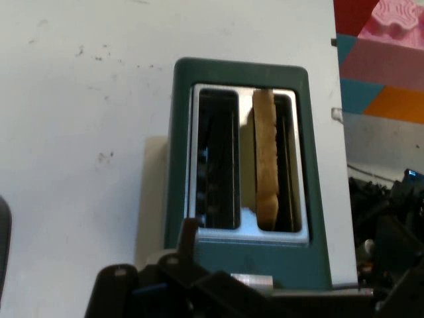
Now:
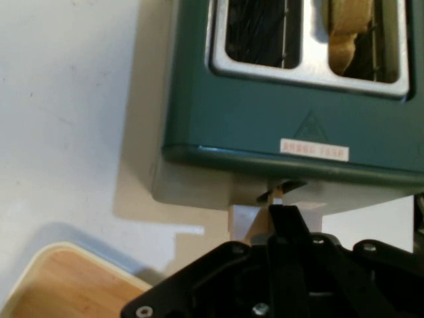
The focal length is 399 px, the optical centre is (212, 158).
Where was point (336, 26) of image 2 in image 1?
[258, 203]
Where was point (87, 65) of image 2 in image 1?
[107, 212]
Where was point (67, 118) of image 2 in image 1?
[92, 254]
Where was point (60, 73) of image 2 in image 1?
[88, 221]
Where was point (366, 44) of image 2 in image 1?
[286, 202]
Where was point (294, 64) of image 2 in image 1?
[237, 225]
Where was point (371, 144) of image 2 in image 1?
[287, 273]
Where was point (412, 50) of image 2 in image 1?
[309, 209]
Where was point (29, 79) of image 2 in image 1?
[65, 227]
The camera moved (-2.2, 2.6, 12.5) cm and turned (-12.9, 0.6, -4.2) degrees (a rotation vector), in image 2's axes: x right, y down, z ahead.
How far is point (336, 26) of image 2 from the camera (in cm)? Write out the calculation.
In image 1: (258, 203)
Lens distortion: small
With the camera's turn undone = (258, 203) rotated by (12.9, -0.6, 4.2) degrees = (254, 116)
Shift in y = 116 - 26 = 90 px
Pixels from centre = 116 - 158 = -42 px
Depth = (focal length * move down - pixels from centre * move ahead) / shift = (399 * 2.6 - (-42) * 12.5) / 90 = (1037.4 - (-525)) / 90 = 1562.4 / 90 = 17.4 cm
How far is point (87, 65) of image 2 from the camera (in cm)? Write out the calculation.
In image 1: (107, 212)
Lens distortion: small
With the camera's turn undone = (107, 212) rotated by (12.9, -0.6, 4.2) degrees = (102, 114)
Shift in y = 114 - 65 = 49 px
Pixels from centre = 114 - 158 = -44 px
Depth = (focal length * move down - pixels from centre * move ahead) / shift = (399 * 2.6 - (-44) * 12.5) / 49 = (1037.4 - (-550)) / 49 = 1587.4 / 49 = 32.4 cm
